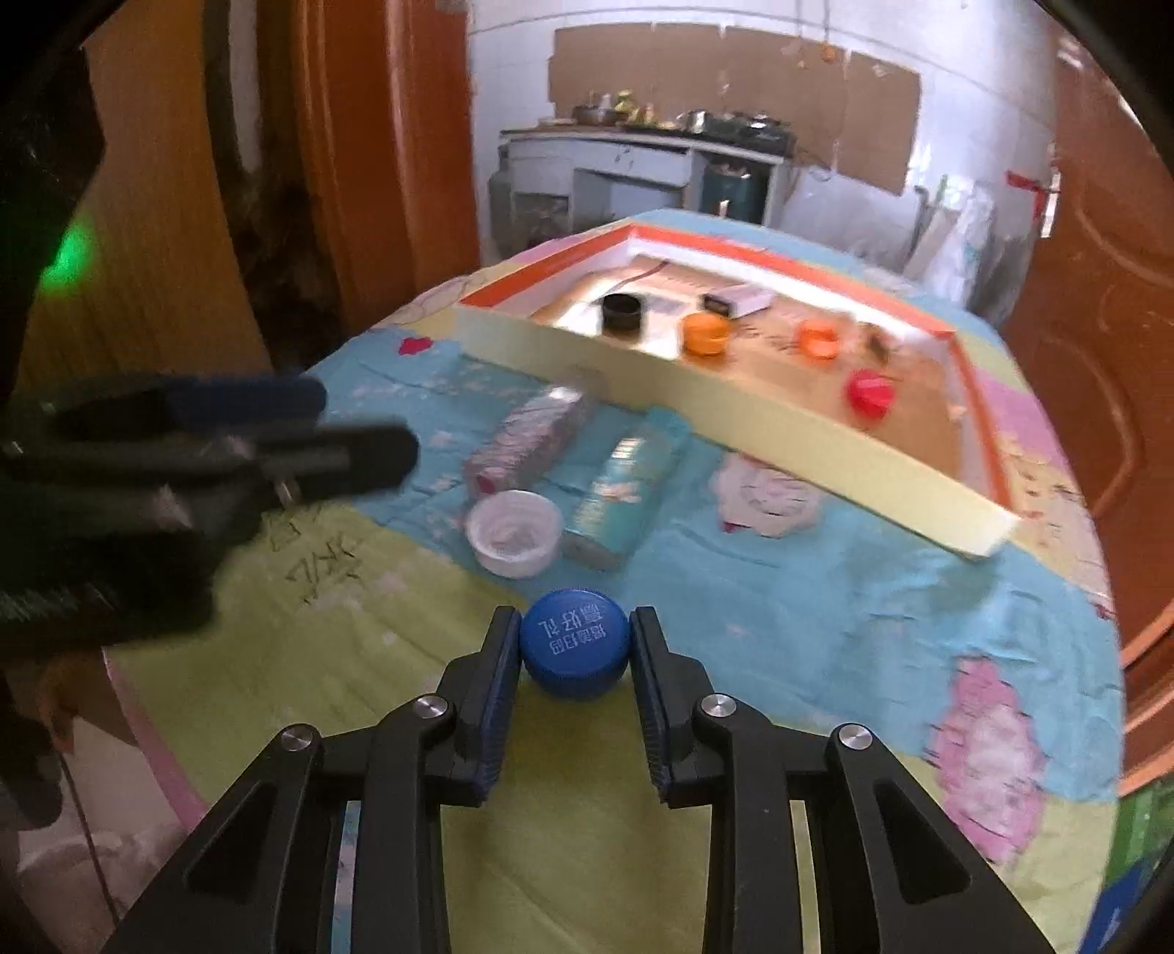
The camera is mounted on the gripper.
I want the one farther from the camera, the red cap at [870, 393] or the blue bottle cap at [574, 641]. The red cap.
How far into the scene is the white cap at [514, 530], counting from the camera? 15.1 cm.
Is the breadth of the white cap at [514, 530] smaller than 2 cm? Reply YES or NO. NO.
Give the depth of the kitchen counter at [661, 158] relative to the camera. 130.6 cm.
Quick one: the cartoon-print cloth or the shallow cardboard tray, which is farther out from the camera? The shallow cardboard tray.
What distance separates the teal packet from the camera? 16.5 cm.
